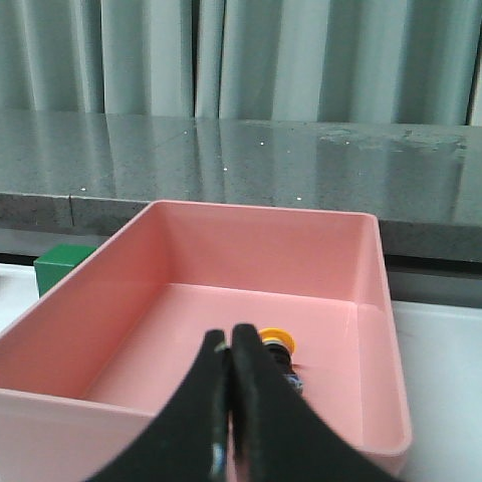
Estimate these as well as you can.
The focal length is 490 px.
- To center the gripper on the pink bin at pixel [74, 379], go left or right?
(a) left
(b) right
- (a)
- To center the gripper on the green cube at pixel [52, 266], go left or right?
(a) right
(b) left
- (b)
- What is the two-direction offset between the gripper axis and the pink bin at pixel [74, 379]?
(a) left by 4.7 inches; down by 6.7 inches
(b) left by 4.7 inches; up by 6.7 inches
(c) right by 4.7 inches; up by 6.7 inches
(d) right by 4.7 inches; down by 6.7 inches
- (a)
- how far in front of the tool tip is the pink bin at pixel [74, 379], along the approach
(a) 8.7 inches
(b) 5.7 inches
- (a)
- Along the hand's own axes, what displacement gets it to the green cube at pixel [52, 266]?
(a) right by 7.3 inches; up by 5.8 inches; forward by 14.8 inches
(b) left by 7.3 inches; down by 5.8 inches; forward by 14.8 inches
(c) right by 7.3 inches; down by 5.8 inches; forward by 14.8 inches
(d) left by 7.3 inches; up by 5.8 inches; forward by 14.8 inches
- (b)
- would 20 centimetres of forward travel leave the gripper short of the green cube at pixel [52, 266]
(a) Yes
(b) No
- (a)
